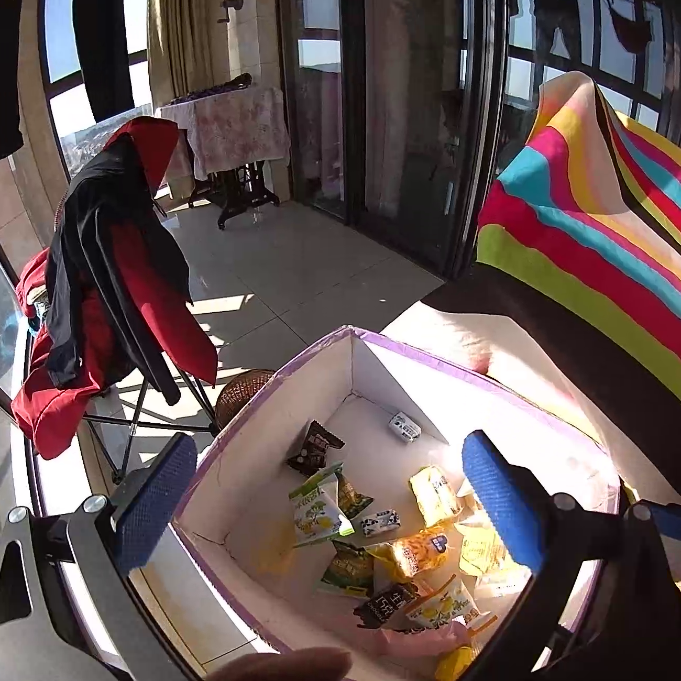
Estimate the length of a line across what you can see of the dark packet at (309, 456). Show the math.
Physical span ≈ 5.3 cm
Opposite edges: (298, 471), (329, 431)
Span in pixels = √((329 - 298)² + (471 - 431)²) = 51 px
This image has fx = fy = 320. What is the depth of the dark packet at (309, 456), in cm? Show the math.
Depth = focal length × physical span / span in pixels = 320 × 5.3 / 51 = 33.3 cm
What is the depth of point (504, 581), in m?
0.222
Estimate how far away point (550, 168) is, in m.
0.217
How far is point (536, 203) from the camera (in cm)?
23.5
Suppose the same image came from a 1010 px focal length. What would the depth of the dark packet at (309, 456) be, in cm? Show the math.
Depth = focal length × physical span / span in pixels = 1010 × 5.3 / 51 = 105.0 cm
